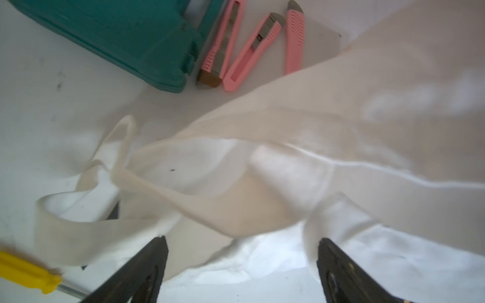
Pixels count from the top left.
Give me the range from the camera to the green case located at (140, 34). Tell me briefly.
179 millimeters.
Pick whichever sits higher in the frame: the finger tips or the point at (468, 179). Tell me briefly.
The point at (468, 179) is higher in the frame.
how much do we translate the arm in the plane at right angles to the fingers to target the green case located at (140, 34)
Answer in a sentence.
The offset is 108 millimeters left and 111 millimeters up.
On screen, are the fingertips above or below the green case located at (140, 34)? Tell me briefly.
In the photo, the fingertips are below the green case located at (140, 34).
